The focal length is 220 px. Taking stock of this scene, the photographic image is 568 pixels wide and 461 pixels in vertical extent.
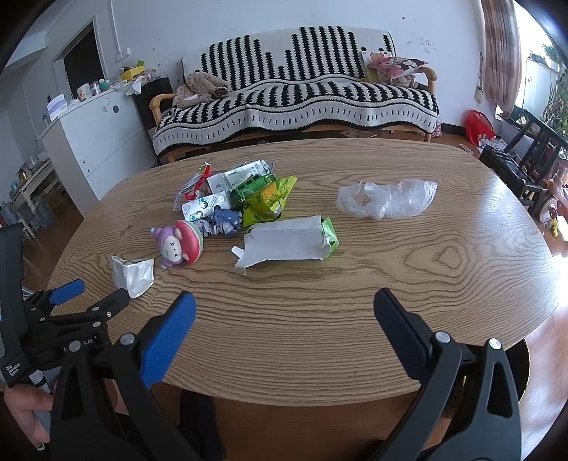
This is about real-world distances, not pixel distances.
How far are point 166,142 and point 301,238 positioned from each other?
1207 millimetres

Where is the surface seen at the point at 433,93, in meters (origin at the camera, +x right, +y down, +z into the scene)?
(0.862, -0.816, 0.850)

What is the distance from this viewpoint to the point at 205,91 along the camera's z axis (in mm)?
1178

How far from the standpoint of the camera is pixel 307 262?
0.270 metres

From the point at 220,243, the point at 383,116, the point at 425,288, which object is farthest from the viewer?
the point at 383,116

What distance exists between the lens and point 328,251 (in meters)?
0.252

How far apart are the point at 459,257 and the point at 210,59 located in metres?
1.817

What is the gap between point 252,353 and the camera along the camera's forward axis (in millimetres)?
198

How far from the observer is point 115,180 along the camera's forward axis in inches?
46.03

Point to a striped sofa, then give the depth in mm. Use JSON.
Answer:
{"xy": [294, 99], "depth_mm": 937}

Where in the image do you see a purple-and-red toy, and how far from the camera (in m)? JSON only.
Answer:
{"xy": [179, 246], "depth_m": 0.271}

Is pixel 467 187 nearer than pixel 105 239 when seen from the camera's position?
Yes

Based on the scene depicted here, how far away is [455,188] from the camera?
13.10 inches

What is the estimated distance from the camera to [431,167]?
0.388 m

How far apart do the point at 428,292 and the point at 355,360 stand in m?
0.119

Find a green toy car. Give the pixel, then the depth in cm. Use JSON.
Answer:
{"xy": [251, 188], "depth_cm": 31.5}

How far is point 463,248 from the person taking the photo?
0.786 ft

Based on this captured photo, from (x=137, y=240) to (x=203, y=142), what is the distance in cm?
90.2

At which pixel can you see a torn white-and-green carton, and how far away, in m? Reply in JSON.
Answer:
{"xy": [287, 242], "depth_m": 0.259}

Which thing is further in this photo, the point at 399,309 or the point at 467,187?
the point at 467,187

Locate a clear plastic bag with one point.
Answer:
(387,199)

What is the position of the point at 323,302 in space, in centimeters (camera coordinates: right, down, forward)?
(4.2, 7.6, 22.9)

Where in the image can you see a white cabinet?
[92,135]
